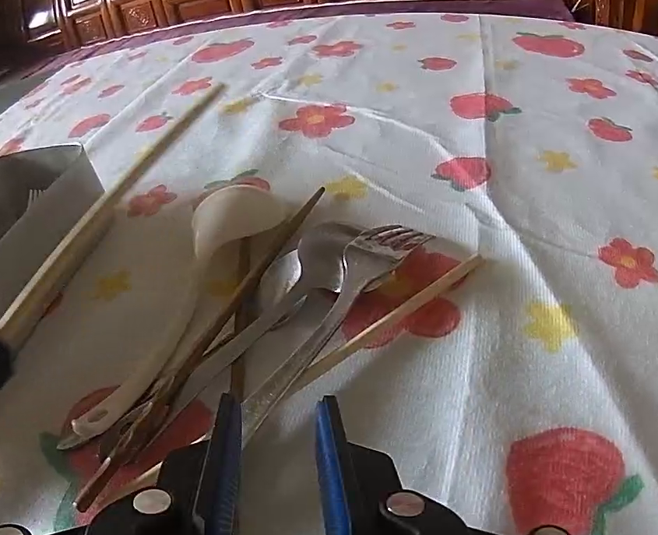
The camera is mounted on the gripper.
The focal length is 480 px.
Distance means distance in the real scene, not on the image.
How far does the spot at (x=538, y=193) sit from the spot at (x=623, y=337)? No need to be exact. Approximately 10 centimeters.
5.9 centimeters — is the spot at (x=567, y=455) closer than that to the camera? nope
Figure out whether the spot at (x=610, y=429) or the spot at (x=538, y=193) is nearer the camera. Closer: the spot at (x=610, y=429)
Camera-to-spot at (x=167, y=304) range? No need to be exact. Around 23 centimeters.
Give me the range from the camera to the spot at (x=372, y=522). No need to be exact. Maybe 8 centimeters.
For this image, determine the depth of the spot at (x=623, y=337). No need to be exact. Somewhere near 18 centimeters.
Give me the depth of the spot at (x=324, y=7). No need to be exact. 105 centimeters or so.
